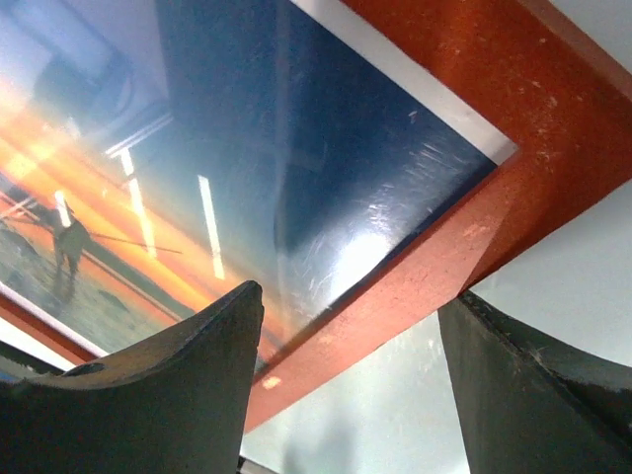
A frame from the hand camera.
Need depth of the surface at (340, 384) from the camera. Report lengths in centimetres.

It's about 22.0 cm away.

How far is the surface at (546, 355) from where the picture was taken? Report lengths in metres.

That's 0.077 m.

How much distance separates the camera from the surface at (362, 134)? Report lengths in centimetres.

Estimated at 11.9 cm.

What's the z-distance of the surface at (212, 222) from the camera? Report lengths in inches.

Around 6.6 in.

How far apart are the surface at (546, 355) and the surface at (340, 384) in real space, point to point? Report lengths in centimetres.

About 15.5 cm.

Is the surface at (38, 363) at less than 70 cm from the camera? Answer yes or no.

yes

